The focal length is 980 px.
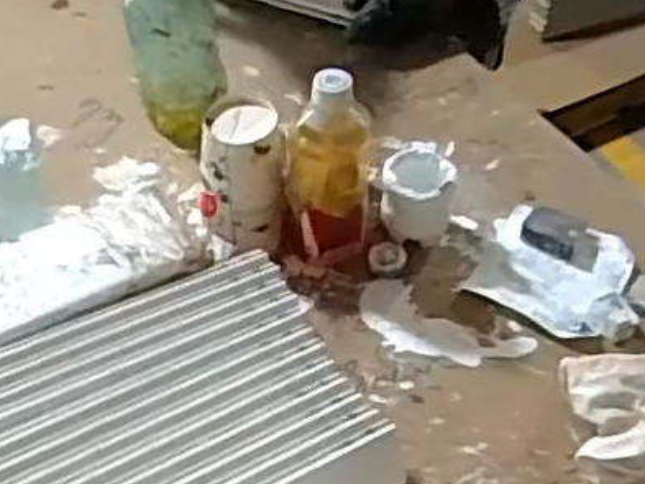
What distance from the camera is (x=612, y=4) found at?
8.576 feet

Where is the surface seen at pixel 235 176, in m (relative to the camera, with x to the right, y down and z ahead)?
(-0.073, -0.055, 0.822)

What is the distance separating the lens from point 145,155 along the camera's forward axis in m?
0.975

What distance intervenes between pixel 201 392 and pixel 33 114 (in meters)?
0.430

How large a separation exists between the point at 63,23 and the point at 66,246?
42.1 centimetres

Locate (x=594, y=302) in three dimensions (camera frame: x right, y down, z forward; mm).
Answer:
(232, 52, 845)

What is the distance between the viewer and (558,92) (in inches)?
92.93

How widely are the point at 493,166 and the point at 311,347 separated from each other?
0.319 meters

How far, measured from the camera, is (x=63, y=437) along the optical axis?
2.325 feet

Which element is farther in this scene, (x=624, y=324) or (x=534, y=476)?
(x=624, y=324)

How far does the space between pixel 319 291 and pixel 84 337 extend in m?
0.217

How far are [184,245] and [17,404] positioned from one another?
0.190 metres

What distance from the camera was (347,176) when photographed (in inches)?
31.91

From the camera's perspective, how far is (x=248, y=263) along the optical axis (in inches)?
32.06

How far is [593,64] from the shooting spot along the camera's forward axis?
2.483m

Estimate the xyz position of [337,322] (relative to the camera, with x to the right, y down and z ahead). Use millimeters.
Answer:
(12, 69, 840)

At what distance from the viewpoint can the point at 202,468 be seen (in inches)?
27.65

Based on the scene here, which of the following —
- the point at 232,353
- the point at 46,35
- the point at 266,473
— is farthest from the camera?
the point at 46,35

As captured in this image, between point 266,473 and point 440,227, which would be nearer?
point 266,473

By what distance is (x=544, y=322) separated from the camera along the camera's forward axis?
83.8cm

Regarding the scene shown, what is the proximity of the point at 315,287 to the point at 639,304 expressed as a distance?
0.920 feet

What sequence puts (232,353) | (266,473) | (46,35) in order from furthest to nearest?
(46,35) > (232,353) > (266,473)
